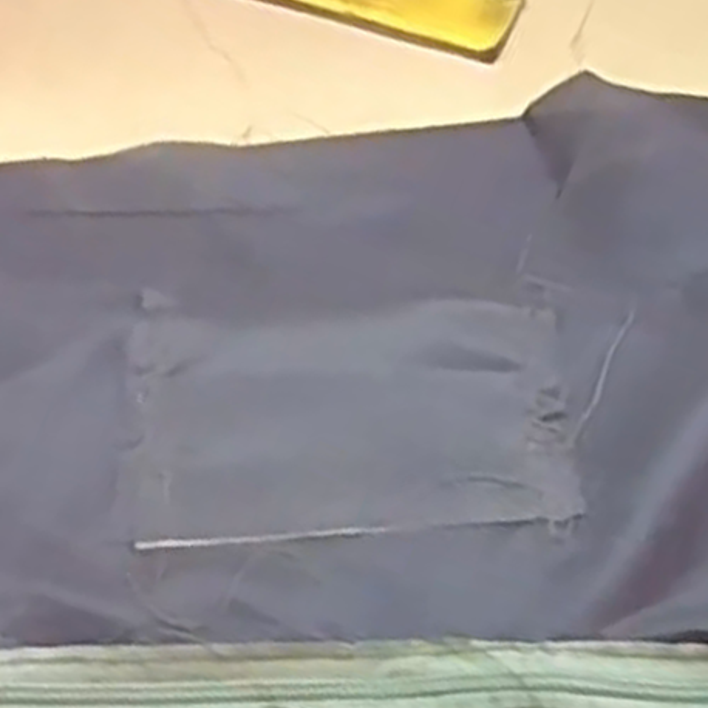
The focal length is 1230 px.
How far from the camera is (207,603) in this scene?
43.1 cm

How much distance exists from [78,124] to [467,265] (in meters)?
0.212

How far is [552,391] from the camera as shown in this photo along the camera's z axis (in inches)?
18.81

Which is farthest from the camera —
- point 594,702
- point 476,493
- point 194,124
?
point 194,124

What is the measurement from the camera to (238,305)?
1.692ft

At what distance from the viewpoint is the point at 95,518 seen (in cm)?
45.4

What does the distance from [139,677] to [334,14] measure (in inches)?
14.67

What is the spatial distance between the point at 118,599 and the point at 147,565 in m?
0.017

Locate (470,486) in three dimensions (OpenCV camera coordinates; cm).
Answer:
(4.3, 4.9, 45.3)

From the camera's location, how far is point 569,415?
0.472 metres

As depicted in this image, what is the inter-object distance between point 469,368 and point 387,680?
134 mm

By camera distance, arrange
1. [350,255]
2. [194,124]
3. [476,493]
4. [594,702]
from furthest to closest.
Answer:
[194,124] > [350,255] > [476,493] > [594,702]

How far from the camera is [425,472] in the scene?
45.8 centimetres

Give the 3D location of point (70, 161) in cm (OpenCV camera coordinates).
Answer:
(-13.5, -9.0, 59.7)

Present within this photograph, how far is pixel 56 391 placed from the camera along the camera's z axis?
485 millimetres

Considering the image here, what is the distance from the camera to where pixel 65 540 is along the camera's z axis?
449 mm

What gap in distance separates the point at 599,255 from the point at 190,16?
0.852 ft

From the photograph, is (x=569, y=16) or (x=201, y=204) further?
(x=569, y=16)

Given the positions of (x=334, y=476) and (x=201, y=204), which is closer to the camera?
(x=334, y=476)

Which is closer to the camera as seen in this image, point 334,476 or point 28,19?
point 334,476

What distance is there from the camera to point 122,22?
64.9 cm

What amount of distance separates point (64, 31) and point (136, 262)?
0.176m

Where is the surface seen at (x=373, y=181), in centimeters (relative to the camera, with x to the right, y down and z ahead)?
(0.9, -7.7, 57.0)
